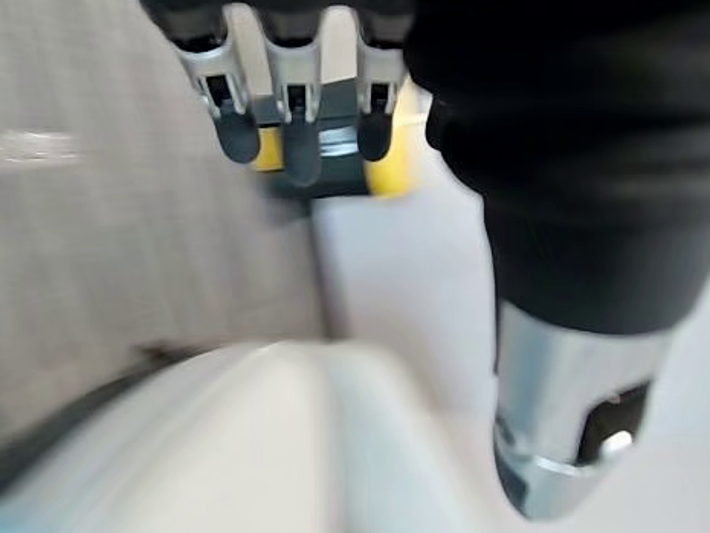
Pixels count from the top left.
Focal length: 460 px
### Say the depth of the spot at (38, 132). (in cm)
71.1 cm.

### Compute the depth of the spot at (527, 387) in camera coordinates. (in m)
0.083 m.

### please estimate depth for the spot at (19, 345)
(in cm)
68.9 cm.

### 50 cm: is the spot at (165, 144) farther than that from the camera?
Yes.

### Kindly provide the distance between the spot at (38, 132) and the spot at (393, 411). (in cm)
75.9 cm.

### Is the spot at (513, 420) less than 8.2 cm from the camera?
No.

